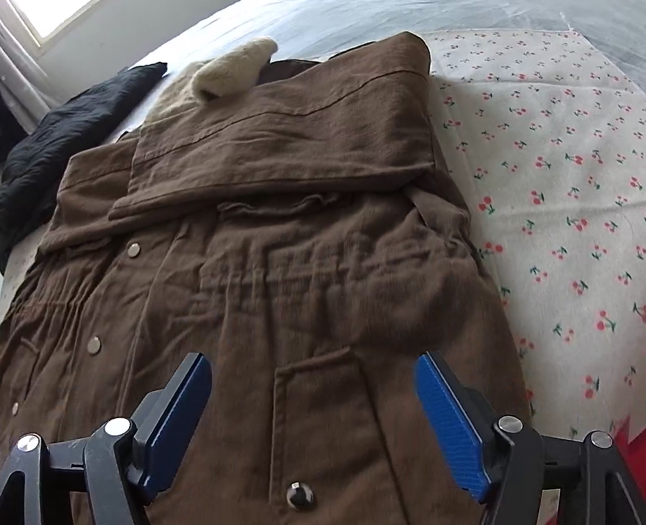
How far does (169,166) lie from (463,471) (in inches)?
16.14

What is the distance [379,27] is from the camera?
0.522m

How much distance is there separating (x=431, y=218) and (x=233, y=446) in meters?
0.197

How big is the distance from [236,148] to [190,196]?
6.6 cm

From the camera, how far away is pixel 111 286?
0.967 ft

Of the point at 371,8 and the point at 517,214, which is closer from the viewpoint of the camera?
the point at 517,214

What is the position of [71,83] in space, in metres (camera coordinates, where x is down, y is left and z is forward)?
(-1.257, 1.743, 1.669)

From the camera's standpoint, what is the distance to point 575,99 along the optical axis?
0.287 m

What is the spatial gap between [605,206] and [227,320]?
316 mm

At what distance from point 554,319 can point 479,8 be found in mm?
648

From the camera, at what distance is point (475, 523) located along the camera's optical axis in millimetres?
122

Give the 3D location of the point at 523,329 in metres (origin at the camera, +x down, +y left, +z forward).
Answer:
(0.042, -0.128, 0.188)

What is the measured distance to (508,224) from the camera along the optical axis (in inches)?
9.28

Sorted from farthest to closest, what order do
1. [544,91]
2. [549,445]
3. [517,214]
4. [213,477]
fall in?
[544,91], [517,214], [213,477], [549,445]

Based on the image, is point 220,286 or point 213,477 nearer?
point 213,477

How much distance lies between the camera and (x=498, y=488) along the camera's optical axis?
5.4cm

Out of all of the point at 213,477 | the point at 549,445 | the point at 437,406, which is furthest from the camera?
the point at 213,477

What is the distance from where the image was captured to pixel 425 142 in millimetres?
263

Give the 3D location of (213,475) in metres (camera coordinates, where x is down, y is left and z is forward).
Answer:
(0.131, 0.067, 0.174)

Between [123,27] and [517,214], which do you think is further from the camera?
[123,27]

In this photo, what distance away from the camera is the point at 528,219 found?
23.2 cm

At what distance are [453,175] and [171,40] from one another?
1469 millimetres

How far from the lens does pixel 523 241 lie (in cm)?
22.4
